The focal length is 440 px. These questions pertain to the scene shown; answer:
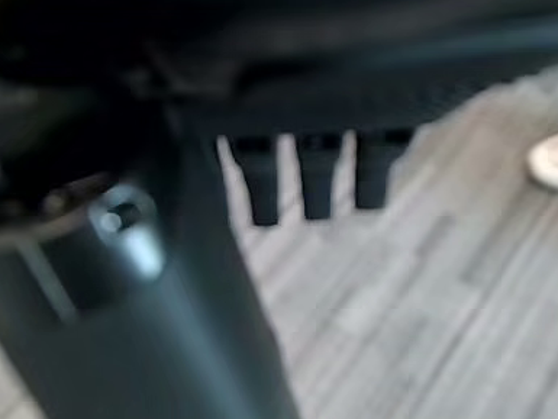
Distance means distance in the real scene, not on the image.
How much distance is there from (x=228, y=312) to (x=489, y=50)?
4.9 centimetres

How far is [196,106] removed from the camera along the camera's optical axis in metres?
0.06

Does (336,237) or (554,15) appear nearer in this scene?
(554,15)

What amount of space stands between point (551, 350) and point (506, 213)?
0.20 m

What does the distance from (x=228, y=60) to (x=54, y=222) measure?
27mm

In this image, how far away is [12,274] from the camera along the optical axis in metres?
0.05

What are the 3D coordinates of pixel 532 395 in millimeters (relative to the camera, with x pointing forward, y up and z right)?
(483, -214, 292)

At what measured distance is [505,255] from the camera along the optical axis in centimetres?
57.8

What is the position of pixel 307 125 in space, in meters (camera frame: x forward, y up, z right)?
(0.065, 0.013, 0.004)

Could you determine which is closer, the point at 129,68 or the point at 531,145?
the point at 129,68

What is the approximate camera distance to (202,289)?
61mm

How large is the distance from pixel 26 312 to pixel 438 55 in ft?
0.18

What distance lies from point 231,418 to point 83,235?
3.4 cm

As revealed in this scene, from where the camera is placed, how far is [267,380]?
2.82 inches

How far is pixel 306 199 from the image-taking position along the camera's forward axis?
0.13 meters

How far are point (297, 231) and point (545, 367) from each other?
13.88 inches

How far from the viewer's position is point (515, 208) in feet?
2.02

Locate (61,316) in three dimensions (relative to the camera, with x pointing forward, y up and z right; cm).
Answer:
(5.4, -1.3, -2.5)

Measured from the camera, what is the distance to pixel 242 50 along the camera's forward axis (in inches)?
1.97

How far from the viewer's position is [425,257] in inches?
22.99

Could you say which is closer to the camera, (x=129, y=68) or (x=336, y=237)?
(x=129, y=68)
